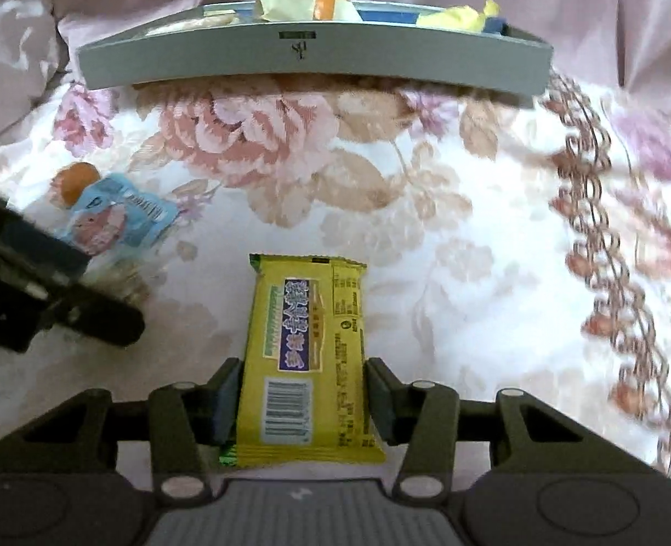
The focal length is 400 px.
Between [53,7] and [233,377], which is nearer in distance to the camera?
[233,377]

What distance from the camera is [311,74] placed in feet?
0.871

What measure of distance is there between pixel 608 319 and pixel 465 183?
132mm

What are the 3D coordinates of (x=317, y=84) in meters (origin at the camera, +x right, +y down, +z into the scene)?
(-0.011, -0.134, 0.267)

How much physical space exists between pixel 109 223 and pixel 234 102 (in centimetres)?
13.3

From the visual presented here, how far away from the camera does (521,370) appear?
170 millimetres

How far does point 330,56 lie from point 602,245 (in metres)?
0.217

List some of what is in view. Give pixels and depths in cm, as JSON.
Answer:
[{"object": "flowery bed cover", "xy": [409, 175], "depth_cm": 27.0}, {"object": "yellow snack bar", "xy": [308, 356], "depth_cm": 14.0}, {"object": "grey tray", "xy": [316, 60], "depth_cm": 23.7}]

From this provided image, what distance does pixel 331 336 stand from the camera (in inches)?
5.83

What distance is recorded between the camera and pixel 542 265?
0.218m

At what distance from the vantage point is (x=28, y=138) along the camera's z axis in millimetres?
337

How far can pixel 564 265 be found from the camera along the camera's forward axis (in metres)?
0.218

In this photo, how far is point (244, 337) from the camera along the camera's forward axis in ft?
0.606

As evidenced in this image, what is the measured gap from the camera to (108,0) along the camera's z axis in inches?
14.16

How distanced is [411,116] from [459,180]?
55mm

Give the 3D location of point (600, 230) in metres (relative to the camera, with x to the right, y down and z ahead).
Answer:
(0.185, -0.029, 0.238)

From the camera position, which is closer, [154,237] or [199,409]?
[199,409]

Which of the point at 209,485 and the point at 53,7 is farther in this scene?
the point at 53,7
